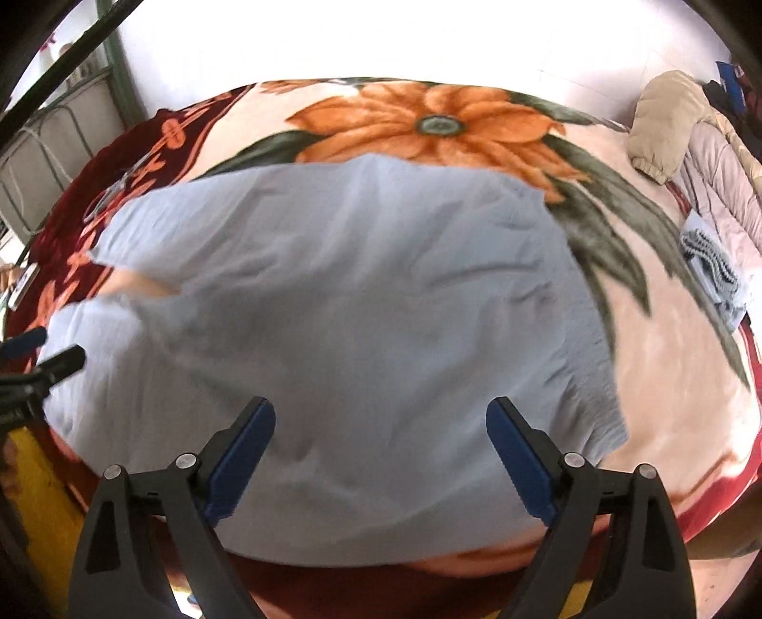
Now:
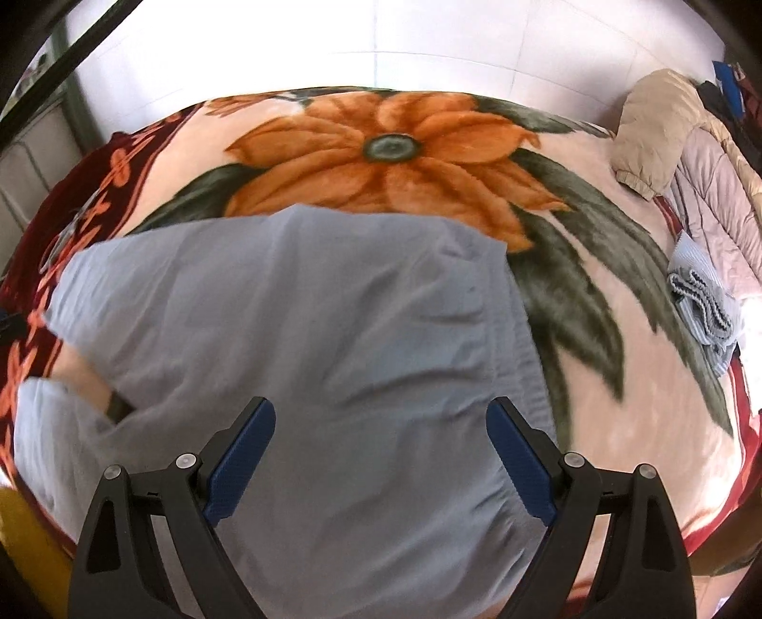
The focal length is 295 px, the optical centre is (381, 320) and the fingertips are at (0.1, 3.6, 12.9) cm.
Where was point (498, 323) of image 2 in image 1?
[547, 236]
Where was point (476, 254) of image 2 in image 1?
[522, 194]
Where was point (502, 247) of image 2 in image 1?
[541, 193]
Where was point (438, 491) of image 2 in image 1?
[515, 355]
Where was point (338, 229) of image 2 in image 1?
[410, 170]
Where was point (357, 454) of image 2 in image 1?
[444, 320]
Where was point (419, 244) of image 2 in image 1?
[478, 182]
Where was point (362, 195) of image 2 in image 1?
[421, 157]
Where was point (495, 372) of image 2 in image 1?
[549, 267]
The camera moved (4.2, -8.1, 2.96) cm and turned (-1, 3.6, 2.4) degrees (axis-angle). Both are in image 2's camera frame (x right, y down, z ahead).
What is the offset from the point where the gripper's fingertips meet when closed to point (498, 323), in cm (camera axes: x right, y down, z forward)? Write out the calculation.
Same point in image 1: (547, 236)
Lens distortion: too large to triangulate
Estimated depth ≈ 18.7 cm
Right of the camera ≈ 7.9 cm
Down from the camera ≈ 0.2 cm
From the fingertips = (right, down, depth) - fingertips = (7.9, 0.2, 18.7) - (0.1, 3.6, 12.9) = (7.8, -3.4, 5.8) cm
Between the fingers? no
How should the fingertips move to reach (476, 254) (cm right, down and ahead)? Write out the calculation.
Same point in image 1: (522, 194)
Lens distortion: too large to triangulate
Estimated depth ≈ 22.3 cm
Right of the camera ≈ 7.7 cm
Down from the camera ≈ -5.3 cm
From the fingertips = (right, down, depth) - fingertips = (7.7, -5.3, 22.3) - (0.1, 3.6, 12.9) = (7.6, -8.9, 9.4) cm
Between the fingers? no
